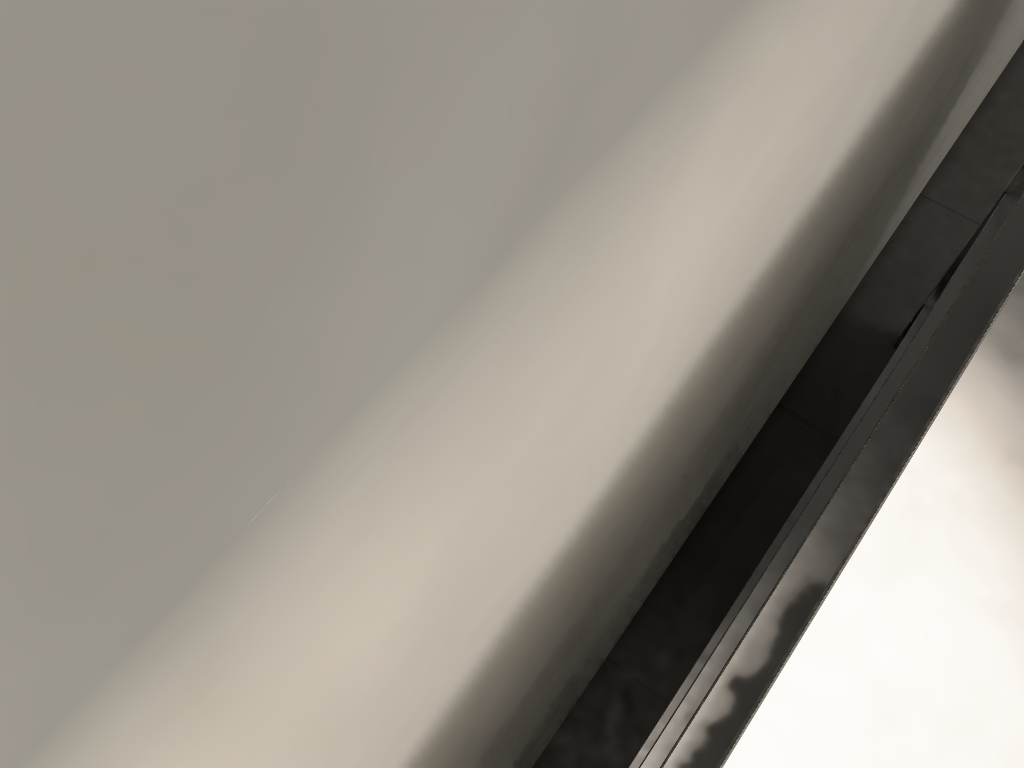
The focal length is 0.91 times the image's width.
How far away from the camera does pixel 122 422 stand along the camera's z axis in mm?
183

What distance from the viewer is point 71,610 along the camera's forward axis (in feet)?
0.668

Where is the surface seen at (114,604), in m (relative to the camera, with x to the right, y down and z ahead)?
(-0.093, 0.051, 0.217)

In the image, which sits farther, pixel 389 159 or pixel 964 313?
pixel 964 313

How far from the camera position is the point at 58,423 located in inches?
6.59

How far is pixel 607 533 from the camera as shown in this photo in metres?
0.927

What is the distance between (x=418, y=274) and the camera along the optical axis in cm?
25.6

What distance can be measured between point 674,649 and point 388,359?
6.925 ft

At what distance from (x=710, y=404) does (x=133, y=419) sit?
0.937 m

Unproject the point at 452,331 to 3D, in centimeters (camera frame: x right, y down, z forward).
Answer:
(-1.9, -1.7, 29.9)

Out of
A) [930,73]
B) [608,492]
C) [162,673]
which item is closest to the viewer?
[162,673]

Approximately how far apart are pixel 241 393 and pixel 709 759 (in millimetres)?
937

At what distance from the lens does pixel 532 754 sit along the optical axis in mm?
1893

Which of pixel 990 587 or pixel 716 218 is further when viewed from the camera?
pixel 990 587

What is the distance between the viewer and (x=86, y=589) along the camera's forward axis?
20.4 centimetres

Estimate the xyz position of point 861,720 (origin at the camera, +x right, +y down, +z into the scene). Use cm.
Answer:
(20.8, 20.1, 55.6)

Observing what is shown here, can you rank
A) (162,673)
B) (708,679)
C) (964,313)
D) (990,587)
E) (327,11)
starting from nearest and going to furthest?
(327,11) → (162,673) → (990,587) → (964,313) → (708,679)

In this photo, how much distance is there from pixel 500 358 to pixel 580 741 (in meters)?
2.005

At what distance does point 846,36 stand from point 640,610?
6.153 feet

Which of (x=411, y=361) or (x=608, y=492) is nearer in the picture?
(x=411, y=361)

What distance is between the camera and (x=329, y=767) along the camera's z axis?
0.485 metres

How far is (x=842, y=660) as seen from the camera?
0.570 meters

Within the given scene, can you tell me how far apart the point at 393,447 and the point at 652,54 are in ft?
0.517
